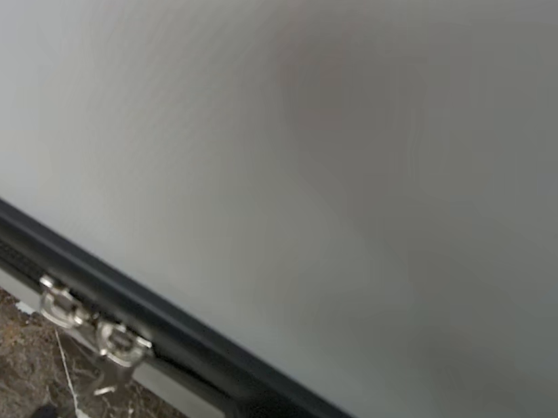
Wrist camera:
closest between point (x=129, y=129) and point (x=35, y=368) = Point (x=129, y=129).
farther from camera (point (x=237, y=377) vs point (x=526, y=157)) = Point (x=237, y=377).
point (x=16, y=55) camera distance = 5 cm.
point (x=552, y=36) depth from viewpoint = 4 cm.
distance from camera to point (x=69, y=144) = 6 cm.
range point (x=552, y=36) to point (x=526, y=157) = 1 cm.
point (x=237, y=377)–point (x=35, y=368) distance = 15 cm.
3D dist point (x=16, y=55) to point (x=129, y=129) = 2 cm.
